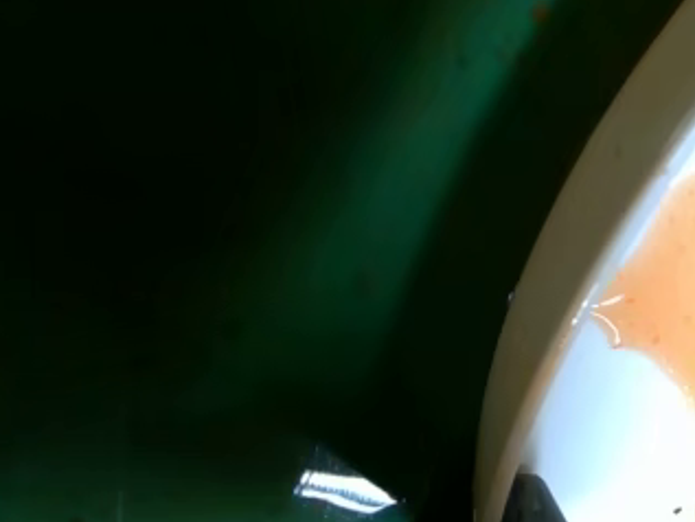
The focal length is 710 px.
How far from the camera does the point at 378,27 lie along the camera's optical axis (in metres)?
0.06

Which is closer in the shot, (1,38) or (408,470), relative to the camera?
(1,38)

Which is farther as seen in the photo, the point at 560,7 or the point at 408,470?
the point at 408,470

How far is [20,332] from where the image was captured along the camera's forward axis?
0.07 metres

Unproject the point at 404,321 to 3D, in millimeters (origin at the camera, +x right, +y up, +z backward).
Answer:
(7, -7, -80)

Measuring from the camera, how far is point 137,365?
0.252 feet

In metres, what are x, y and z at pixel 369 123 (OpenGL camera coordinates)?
(0.002, 0.013, -0.066)

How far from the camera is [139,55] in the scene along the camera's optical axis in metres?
0.06

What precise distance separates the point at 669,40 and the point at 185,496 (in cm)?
7.3

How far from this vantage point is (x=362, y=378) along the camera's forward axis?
8.3 centimetres

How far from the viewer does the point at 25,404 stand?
0.08 meters

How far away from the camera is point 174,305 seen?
0.07m

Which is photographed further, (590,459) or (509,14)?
(590,459)

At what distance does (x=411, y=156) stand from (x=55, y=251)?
0.03 meters

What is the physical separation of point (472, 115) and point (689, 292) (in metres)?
0.04

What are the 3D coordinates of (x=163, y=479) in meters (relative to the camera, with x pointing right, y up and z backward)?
(-0.020, -0.025, -0.085)

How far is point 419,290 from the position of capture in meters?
0.08

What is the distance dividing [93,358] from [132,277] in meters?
0.01

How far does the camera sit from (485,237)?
0.246 feet

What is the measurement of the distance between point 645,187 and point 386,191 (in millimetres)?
27

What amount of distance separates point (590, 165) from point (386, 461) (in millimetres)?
46
